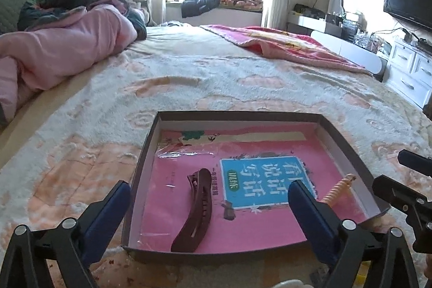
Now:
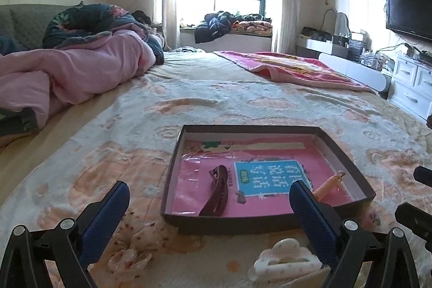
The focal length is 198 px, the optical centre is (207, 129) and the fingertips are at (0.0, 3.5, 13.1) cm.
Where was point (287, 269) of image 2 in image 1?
out of view
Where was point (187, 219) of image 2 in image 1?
[157, 254]
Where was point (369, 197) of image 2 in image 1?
[383, 211]
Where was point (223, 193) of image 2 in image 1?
[205, 207]
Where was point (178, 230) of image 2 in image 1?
[147, 266]
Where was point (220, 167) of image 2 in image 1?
[201, 171]
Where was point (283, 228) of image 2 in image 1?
[282, 254]
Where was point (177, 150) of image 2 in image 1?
[149, 145]
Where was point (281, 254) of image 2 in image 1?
out of view
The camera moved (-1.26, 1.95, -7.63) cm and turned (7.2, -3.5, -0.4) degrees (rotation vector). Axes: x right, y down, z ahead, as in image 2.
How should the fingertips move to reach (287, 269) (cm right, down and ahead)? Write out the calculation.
Same point in image 1: out of view, so can't triangulate
Estimated depth ≈ 14.3 cm
Right of the camera ≈ 7.6 cm
Down from the camera ≈ 13.4 cm
From the fingertips = (right, down, depth) − fingertips = (7.6, 13.4, 14.3) − (0.0, 3.5, 13.1) = (7.6, 9.9, 1.2) cm
Would the fingertips close on that exact spot? no
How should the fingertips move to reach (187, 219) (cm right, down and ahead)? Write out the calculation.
Same point in image 1: (157, 254)
Lens distortion: too large to triangulate
Estimated depth ≈ 19.7 cm
Right of the camera ≈ -2.2 cm
Down from the camera ≈ 9.7 cm
From the fingertips = (right, down, depth) − fingertips = (-2.2, 9.7, 19.7) − (0.0, 3.5, 13.1) = (-2.2, 6.2, 6.6) cm
Would the fingertips close on that exact spot? no
